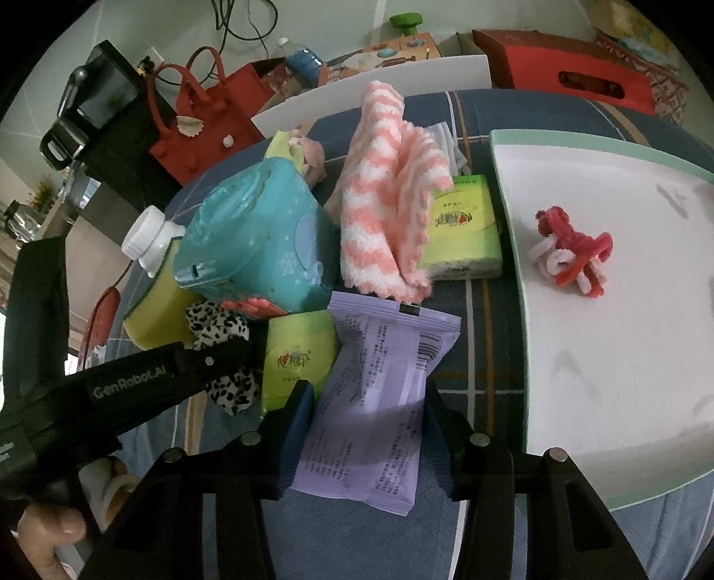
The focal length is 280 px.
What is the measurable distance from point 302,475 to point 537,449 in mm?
109

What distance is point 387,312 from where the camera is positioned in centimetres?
11.9

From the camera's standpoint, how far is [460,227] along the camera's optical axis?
0.137 metres

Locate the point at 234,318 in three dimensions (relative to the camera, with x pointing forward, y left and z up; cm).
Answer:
(17.3, 8.7, -0.2)

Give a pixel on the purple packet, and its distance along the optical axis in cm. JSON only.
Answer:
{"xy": [379, 401], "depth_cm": 10.5}

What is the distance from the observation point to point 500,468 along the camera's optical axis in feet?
0.199

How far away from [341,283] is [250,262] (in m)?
0.076

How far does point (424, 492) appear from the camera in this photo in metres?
0.113

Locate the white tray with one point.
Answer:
(625, 357)

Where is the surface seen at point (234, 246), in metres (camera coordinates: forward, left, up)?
(0.110, 0.056, 0.030)

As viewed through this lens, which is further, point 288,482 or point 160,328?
point 160,328

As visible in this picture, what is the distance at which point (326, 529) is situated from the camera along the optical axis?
119mm

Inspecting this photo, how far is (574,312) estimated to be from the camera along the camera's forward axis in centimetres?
11.6

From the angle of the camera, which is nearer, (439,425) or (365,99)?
(439,425)

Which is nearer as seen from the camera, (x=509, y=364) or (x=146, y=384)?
(x=146, y=384)

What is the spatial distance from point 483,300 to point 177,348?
153mm

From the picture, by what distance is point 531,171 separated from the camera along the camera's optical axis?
158 mm

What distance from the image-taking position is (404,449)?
10.1 cm

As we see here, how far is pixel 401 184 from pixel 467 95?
262 mm
